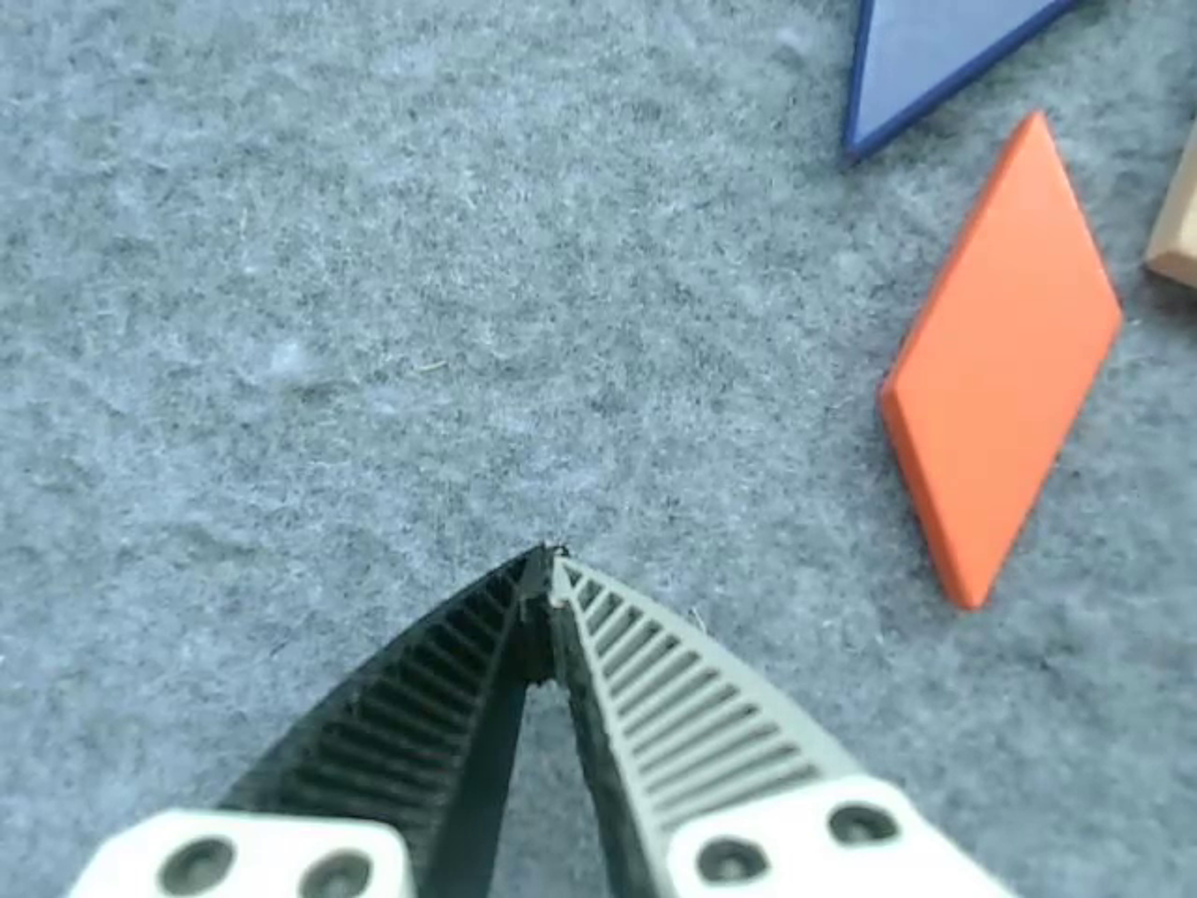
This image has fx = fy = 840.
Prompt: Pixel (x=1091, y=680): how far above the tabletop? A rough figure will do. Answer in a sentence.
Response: Its height is 0 cm.

